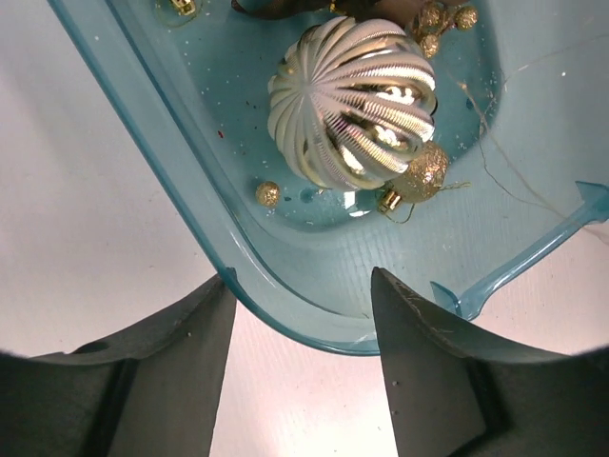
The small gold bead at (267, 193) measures 0.5 in across.
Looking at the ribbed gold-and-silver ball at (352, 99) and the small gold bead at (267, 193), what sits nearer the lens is the ribbed gold-and-silver ball.
